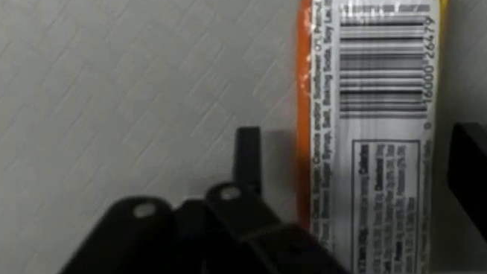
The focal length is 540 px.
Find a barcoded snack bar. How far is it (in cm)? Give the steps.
Position in the image: (371, 16)
Endpoints: (298, 112), (435, 112)
Apparent size = 435 - 298 = 137 px
Real size ≈ 3.9 cm
Distance = focal length × real size / apparent size = 540 × 3.9 / 137 = 15.4 cm
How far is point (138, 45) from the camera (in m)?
0.181
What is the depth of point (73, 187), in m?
0.189
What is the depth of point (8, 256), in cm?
19.4
